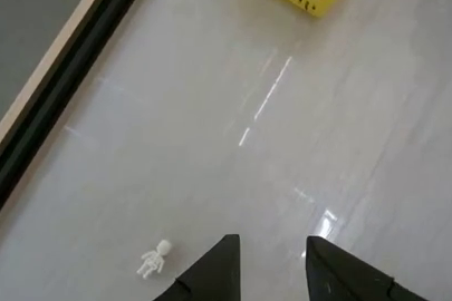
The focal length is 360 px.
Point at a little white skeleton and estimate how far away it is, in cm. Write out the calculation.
Pixel: (153, 258)
Edges: (145, 277), (162, 240)
Span in pixels = √((162 − 145)² + (277 − 240)²) = 41 px
Actual span ≈ 3.4 cm
Distance = focal length × actual span / span in pixels = 360 × 3.4 / 41 = 29.9 cm
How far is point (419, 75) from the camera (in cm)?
33.9
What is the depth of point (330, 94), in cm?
33.2
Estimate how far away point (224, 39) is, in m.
0.334
